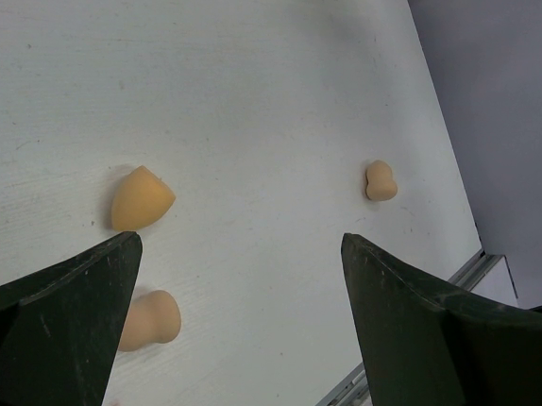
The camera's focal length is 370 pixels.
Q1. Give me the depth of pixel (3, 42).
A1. 25.1 cm

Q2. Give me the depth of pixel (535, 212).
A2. 71.8 cm

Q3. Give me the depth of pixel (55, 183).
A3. 25.9 cm

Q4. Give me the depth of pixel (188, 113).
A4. 34.4 cm

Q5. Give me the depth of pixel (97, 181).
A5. 27.9 cm

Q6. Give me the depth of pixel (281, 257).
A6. 39.1 cm

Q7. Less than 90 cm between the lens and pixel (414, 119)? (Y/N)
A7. Y

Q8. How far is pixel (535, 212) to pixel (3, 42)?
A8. 84.4 cm

